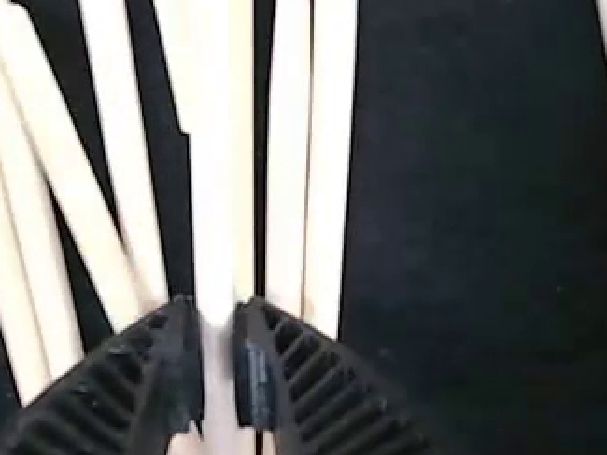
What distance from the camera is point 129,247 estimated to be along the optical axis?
0.129 m

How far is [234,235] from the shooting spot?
128mm

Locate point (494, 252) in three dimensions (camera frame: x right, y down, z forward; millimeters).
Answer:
(30, 4, 134)

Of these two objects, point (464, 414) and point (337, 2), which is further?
point (464, 414)

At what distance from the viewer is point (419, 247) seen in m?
0.133

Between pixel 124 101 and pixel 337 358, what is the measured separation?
0.046m

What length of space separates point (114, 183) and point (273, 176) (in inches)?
0.92

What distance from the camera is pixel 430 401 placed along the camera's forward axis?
146 millimetres

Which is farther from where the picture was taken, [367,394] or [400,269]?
[400,269]

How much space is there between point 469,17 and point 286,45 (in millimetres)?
25

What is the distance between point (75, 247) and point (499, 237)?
66 mm

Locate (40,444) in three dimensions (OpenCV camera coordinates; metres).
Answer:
(-0.030, 0.025, 0.097)

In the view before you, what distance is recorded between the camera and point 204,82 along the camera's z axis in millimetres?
117

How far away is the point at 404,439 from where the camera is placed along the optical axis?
0.331ft

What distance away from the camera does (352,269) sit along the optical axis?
134 mm

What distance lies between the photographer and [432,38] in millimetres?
118

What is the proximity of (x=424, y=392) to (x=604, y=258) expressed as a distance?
0.121 ft

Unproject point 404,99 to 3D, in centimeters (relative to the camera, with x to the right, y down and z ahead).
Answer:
(1.4, -1.8, 12.2)

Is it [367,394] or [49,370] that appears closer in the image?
[367,394]

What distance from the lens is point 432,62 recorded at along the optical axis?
12.0 centimetres
